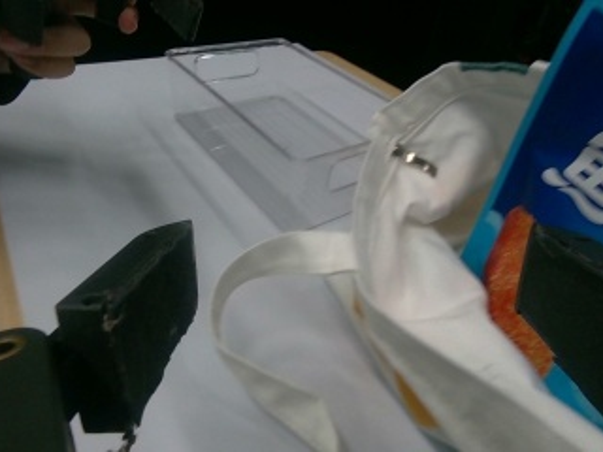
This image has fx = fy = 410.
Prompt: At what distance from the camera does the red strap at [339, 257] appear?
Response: I can't spot any red strap.

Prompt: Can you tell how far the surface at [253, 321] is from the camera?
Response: 28.6cm from the camera.

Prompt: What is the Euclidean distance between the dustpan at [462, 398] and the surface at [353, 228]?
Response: I'd need a view that shows the dustpan, and this one doesn't.

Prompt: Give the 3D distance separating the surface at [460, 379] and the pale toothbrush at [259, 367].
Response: I can't spot any pale toothbrush.

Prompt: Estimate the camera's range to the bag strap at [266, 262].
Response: That's 22.3cm.

